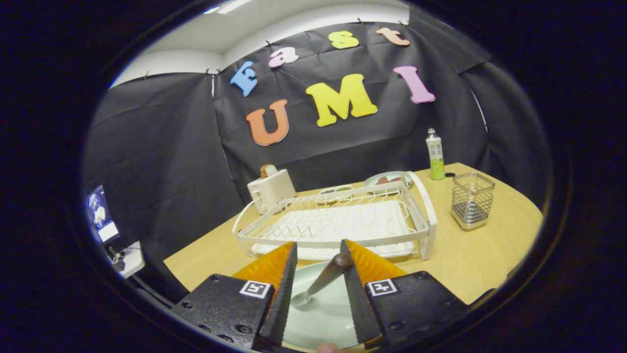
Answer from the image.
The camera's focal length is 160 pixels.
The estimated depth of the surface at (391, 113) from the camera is 72.4cm.
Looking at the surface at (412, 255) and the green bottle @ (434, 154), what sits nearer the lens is the surface at (412, 255).
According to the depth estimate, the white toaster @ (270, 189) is 59.7cm from the camera.
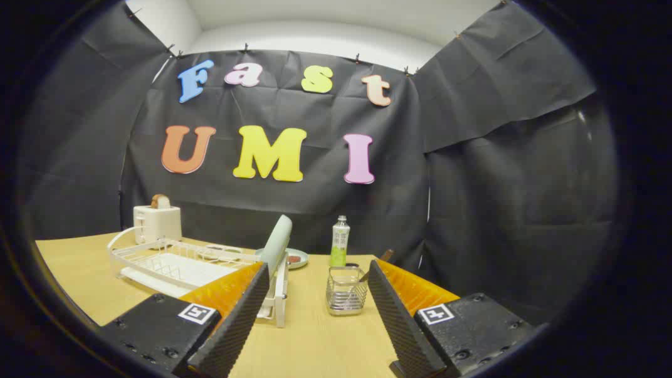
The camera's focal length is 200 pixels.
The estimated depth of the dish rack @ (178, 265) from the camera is 38.7cm.
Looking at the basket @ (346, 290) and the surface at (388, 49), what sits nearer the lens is the basket @ (346, 290).
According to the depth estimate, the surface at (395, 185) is 110.5cm from the camera.
